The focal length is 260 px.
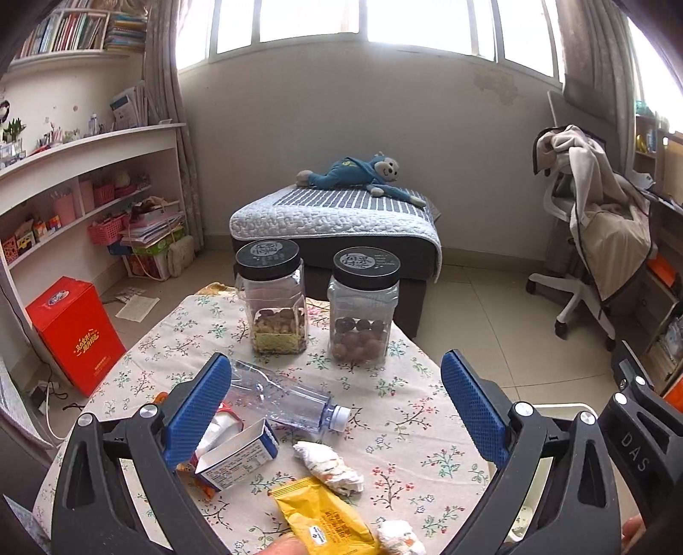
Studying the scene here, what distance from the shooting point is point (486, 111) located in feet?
2.756

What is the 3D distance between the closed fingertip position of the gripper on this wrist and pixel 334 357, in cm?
28.2

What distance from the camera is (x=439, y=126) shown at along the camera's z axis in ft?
3.039

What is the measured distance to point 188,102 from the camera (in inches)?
37.84

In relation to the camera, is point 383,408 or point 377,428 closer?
point 377,428

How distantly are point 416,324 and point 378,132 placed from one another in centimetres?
80.5

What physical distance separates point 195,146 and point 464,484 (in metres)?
1.564

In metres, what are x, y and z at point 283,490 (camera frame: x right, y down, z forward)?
(-0.054, 0.212, 0.204)

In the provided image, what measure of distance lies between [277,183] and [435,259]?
2.859 feet

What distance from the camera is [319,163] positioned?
1.092 meters

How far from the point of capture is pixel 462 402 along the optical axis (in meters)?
0.086

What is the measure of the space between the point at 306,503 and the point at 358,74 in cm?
129.8

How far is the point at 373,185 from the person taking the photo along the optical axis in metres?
0.836

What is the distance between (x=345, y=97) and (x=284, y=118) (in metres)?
0.286

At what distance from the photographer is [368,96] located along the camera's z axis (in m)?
0.908

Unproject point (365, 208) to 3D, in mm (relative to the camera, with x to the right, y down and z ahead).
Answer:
(74, -190, 658)

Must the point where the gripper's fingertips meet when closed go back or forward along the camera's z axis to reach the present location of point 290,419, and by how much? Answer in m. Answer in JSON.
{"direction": "forward", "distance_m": 0.151}

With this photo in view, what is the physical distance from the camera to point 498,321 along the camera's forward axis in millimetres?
861

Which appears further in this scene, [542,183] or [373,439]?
[542,183]

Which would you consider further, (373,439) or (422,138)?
(422,138)

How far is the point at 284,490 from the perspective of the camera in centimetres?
20.5

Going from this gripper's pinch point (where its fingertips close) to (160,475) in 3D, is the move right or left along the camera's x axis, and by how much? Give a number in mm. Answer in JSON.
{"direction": "left", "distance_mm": 43}

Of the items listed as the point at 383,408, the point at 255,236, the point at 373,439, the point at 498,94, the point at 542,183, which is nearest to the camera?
the point at 373,439

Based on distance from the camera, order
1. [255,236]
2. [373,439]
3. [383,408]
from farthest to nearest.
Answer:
1. [255,236]
2. [383,408]
3. [373,439]

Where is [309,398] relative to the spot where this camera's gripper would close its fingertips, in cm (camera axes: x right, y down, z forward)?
(-3.1, 10.1, 15.7)

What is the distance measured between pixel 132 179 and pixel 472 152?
64.54 inches

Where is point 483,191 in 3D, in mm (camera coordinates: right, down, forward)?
(684, -426, 1032)
